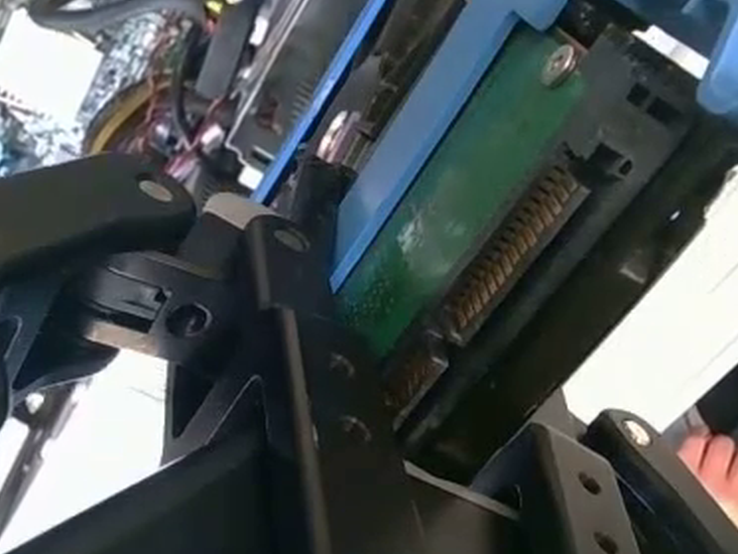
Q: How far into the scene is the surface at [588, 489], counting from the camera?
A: 10.1cm
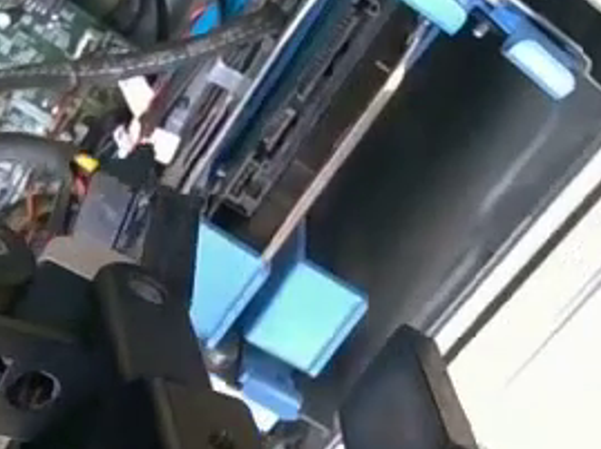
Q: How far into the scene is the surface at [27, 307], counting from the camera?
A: 10.9cm
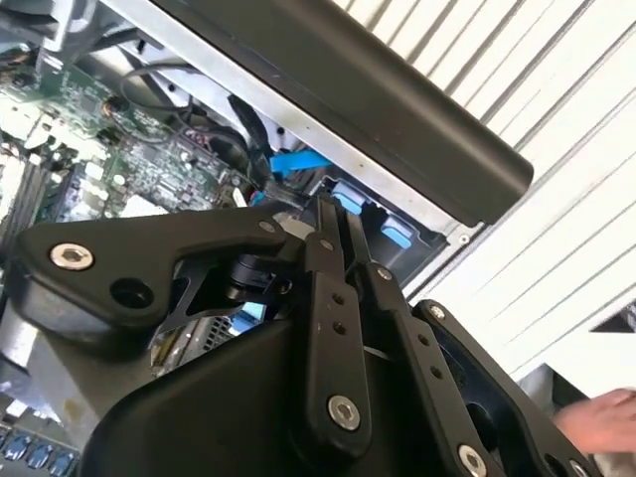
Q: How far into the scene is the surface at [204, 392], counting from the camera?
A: 6.5cm
